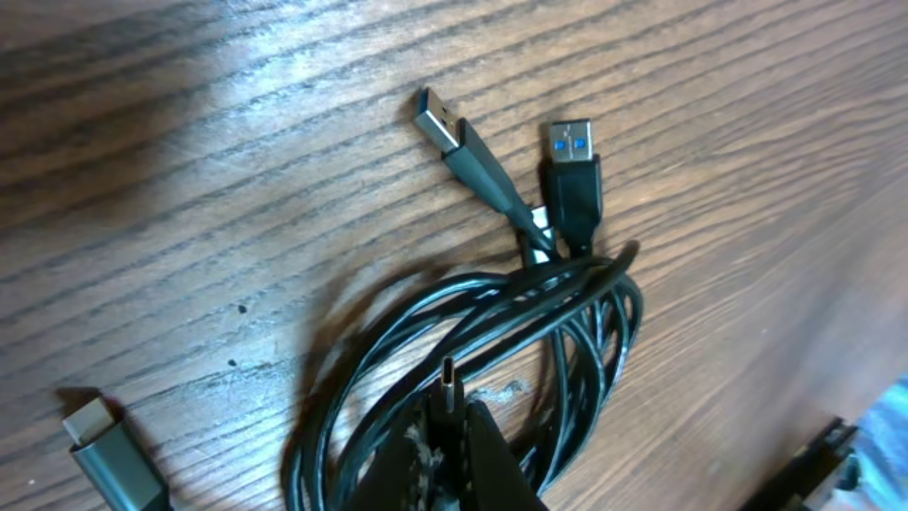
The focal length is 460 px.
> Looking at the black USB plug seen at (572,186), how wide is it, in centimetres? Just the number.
1.8
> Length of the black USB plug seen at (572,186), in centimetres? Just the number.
4.6
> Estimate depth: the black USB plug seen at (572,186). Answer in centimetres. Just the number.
14.7
